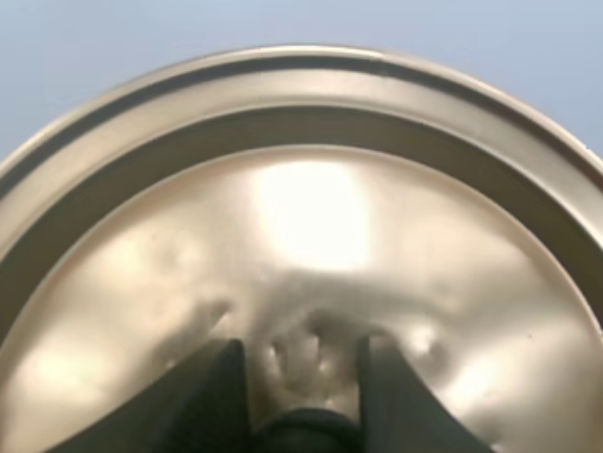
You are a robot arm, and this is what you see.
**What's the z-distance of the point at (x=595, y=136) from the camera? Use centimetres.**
The point at (x=595, y=136) sits 39.5 centimetres from the camera.

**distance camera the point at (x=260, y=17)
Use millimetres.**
The point at (x=260, y=17) sits 379 millimetres from the camera.

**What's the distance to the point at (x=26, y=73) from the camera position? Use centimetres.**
The point at (x=26, y=73) has a depth from the camera of 37.7 centimetres.

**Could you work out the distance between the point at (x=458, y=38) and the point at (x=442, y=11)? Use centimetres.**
The Euclidean distance from the point at (x=458, y=38) to the point at (x=442, y=11) measures 1.8 centimetres.

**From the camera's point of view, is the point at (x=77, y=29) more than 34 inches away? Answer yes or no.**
no

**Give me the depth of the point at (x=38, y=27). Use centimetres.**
From the lens, the point at (x=38, y=27) is about 37.8 centimetres away.

